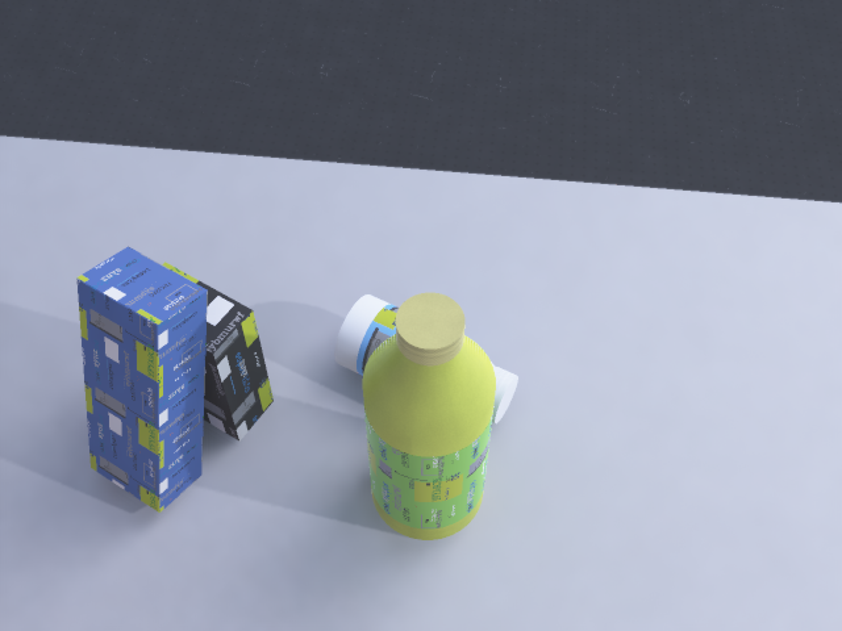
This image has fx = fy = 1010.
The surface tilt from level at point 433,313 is 0 degrees.
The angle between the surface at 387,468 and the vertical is 0 degrees.
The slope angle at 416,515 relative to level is 90 degrees.
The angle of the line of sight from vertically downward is 35 degrees.
